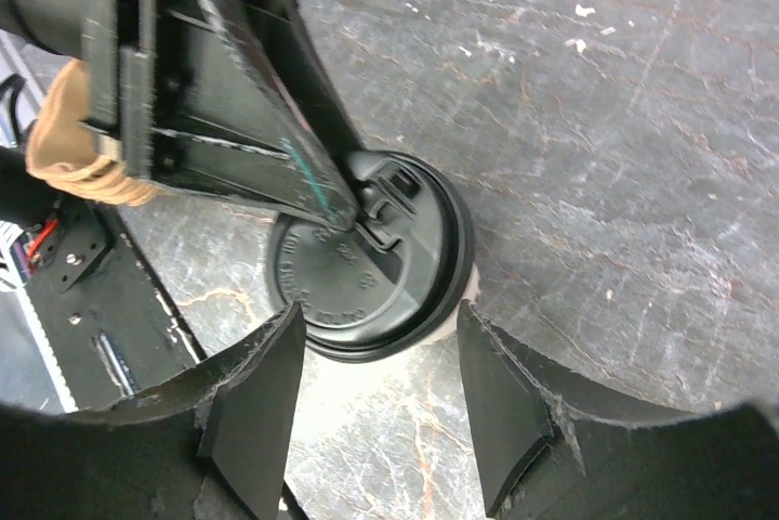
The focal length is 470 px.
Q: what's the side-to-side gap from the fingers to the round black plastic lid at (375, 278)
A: Best guess: 0.2 cm left.
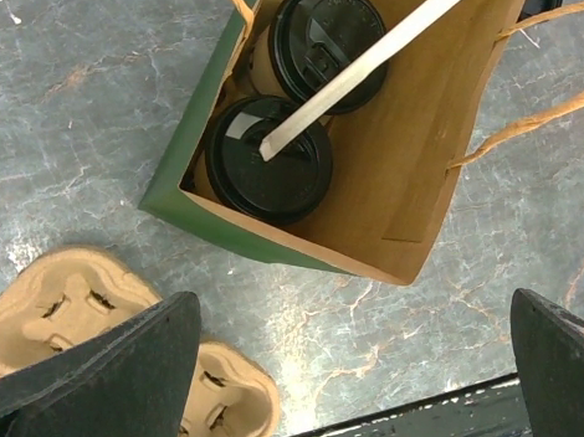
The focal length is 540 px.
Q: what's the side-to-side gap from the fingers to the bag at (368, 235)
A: Best guess: 0.7 cm right.
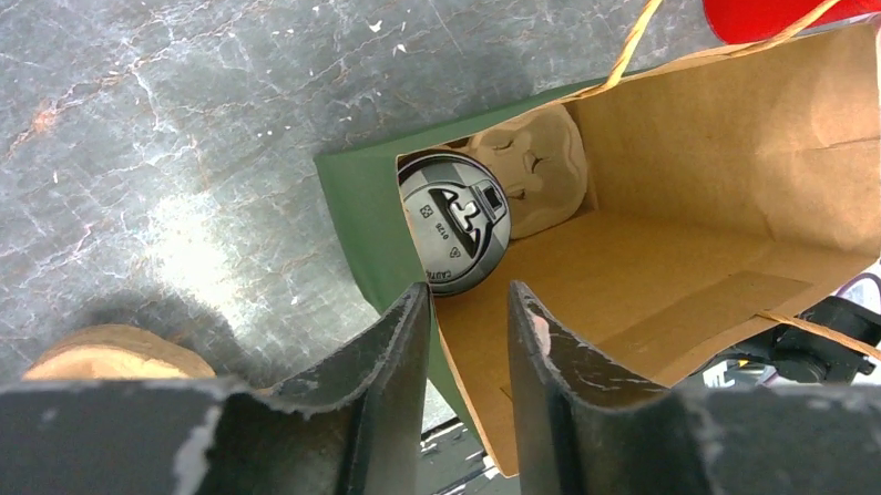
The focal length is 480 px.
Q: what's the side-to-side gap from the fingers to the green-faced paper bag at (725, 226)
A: Best guess: 16.0 cm right.
